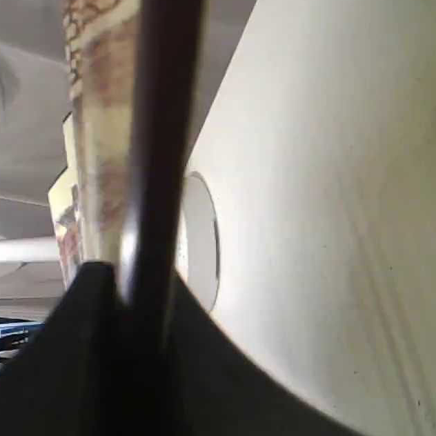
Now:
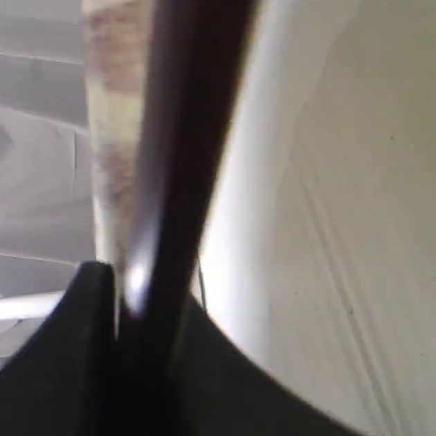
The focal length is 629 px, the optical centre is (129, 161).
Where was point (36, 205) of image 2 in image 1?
[42, 150]
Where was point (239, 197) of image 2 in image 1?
[264, 145]
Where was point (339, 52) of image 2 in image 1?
out of view
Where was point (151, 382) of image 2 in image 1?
on the gripper
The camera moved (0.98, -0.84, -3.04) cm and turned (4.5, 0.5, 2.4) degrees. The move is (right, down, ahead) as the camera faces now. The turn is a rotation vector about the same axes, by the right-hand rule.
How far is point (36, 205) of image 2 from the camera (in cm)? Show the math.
Match in image 1: (42, 150)
Lens distortion: small
Without the rotation = (42, 150) rotated by (-4.5, -0.5, -2.4) degrees = (37, 203)
Disparity in y = 203 - 205 = -2 px, too small to triangulate
Depth: about 223.2 cm
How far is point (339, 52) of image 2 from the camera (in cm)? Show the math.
Match in image 1: out of view, so can't triangulate
Depth: about 34.7 cm
